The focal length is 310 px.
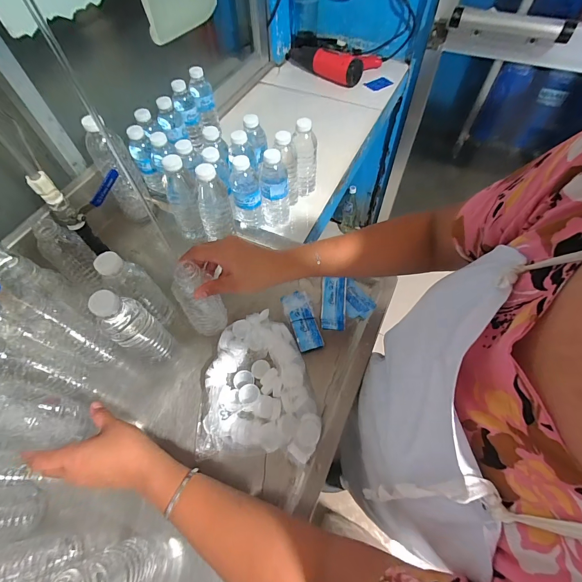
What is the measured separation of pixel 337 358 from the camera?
1.677 feet

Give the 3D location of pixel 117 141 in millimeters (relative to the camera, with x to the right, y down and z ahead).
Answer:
(-303, -261, 546)

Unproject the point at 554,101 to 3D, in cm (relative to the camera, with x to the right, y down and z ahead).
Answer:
(138.0, -99.0, 163.4)

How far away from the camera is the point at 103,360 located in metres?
0.510

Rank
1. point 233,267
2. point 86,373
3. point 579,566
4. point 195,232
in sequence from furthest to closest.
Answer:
point 195,232, point 86,373, point 233,267, point 579,566

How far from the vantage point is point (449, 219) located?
399 millimetres

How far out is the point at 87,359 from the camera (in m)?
0.495

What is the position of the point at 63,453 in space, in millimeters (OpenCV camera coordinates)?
(-253, 181, 348)

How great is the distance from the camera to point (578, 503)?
14.6 centimetres

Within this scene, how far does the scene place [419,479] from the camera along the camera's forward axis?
221 millimetres

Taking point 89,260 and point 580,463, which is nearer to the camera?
point 580,463

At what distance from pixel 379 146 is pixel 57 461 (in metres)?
1.372

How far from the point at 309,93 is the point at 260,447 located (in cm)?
98.5

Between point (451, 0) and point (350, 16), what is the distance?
0.293 meters

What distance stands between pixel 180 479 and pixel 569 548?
1.054 ft

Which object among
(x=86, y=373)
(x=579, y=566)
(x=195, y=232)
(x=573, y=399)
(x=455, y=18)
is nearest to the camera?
(x=579, y=566)

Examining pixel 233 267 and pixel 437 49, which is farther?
pixel 437 49

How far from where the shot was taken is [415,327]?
31.5 centimetres

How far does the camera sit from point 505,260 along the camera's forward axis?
0.248 meters

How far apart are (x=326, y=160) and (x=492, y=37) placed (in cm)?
54.0

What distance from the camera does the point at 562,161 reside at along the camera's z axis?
242 millimetres

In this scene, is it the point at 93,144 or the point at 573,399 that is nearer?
the point at 573,399

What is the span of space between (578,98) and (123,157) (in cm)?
218.1
